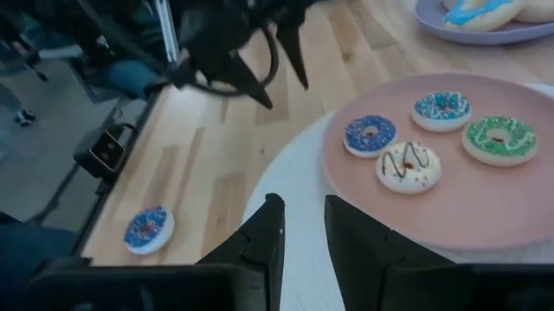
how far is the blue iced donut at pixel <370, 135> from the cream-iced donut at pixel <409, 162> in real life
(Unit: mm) approx. 46 millimeters
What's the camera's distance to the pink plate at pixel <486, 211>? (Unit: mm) approx. 201 millimeters
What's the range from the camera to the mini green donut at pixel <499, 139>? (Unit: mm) approx. 225 millimeters
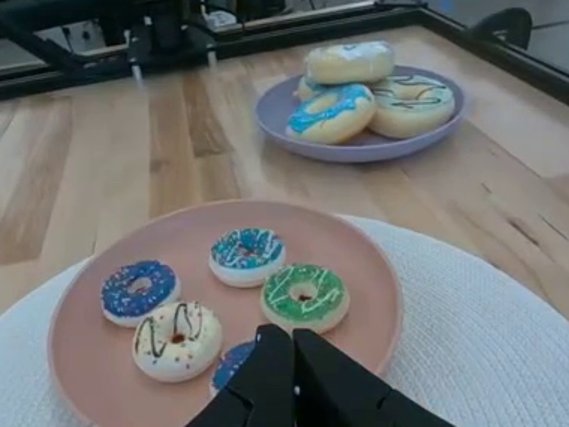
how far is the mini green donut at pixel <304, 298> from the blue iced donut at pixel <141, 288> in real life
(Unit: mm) approx. 100 millimeters
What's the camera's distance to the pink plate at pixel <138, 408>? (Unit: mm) approx. 244 millimeters
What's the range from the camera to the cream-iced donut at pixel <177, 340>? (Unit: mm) approx. 265 millimeters
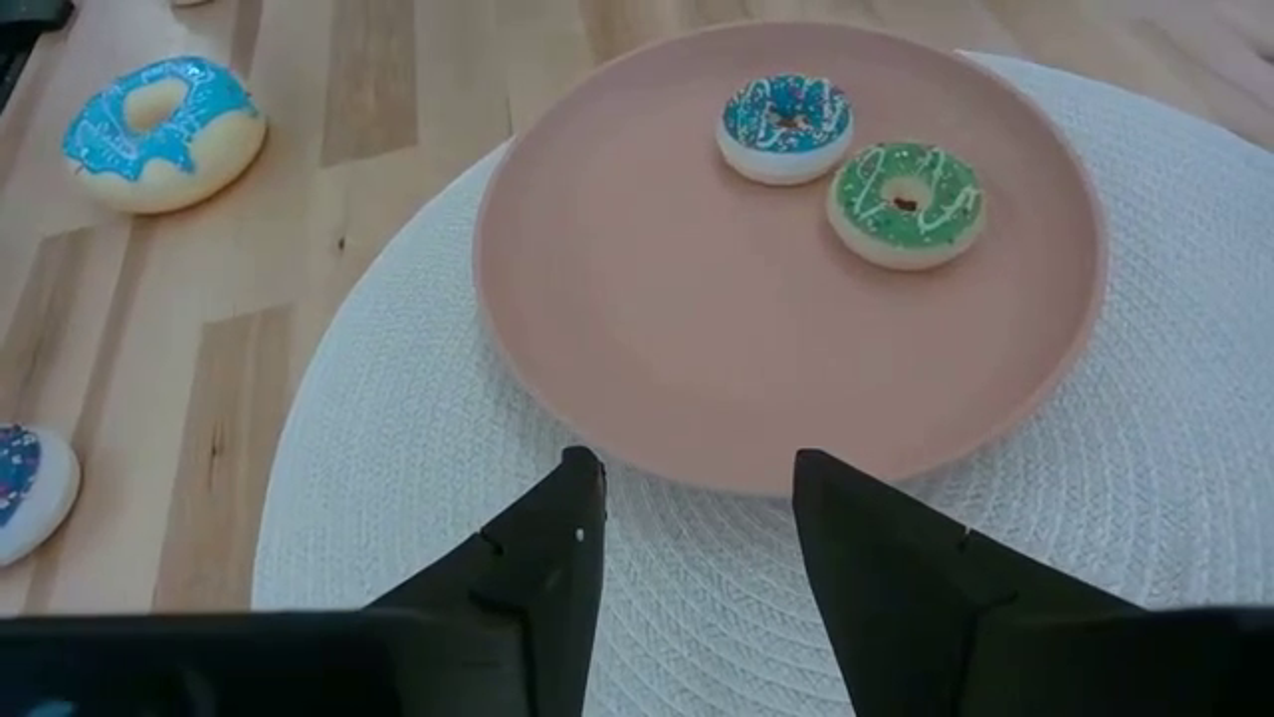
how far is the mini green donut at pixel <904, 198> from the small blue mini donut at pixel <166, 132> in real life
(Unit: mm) approx. 299 millimeters
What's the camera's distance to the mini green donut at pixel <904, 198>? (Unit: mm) approx. 216 millimeters
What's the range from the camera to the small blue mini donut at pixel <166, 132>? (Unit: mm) approx. 271 millimeters
